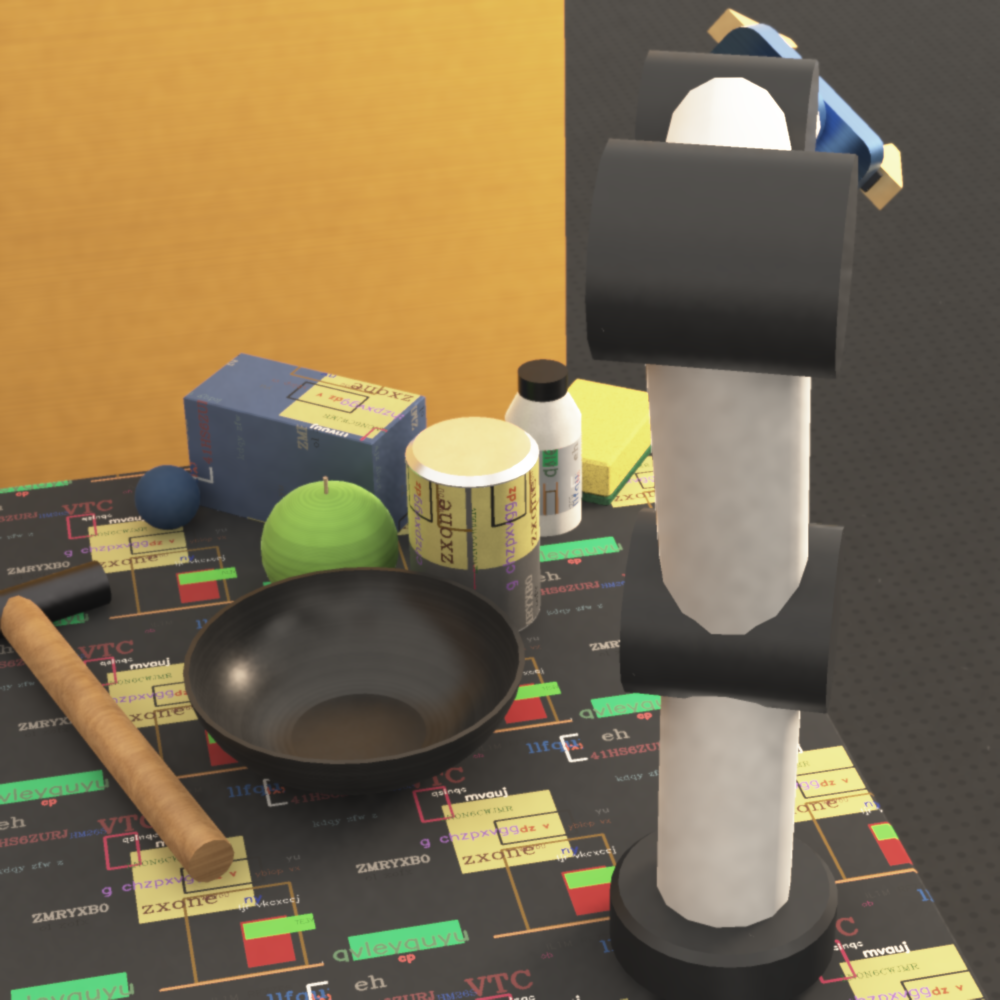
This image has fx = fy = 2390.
Query: The point at (740, 800) and the can at pixel (477, 510): which is further from the camera?
Result: The can at pixel (477, 510)
Query: I want to know how far the point at (796, 459) is from the camera.
Result: 0.93 m
Query: Where along the depth axis is the box at pixel (296, 436), counting from the camera?
Result: 1.42 m
Query: Give the depth of the bowl at pixel (354, 678) relative to the camera.
Result: 1.32 m
Query: distance camera the point at (367, 469)
Result: 1.41 m
Query: Which is closer to where the photo was taken from, the ball at pixel (167, 497) or the point at (828, 902)?
Result: The point at (828, 902)
Query: If you measured straight from the bowl at pixel (354, 678) to the can at pixel (477, 510) with a ruler, what would you get?
Result: 0.12 m
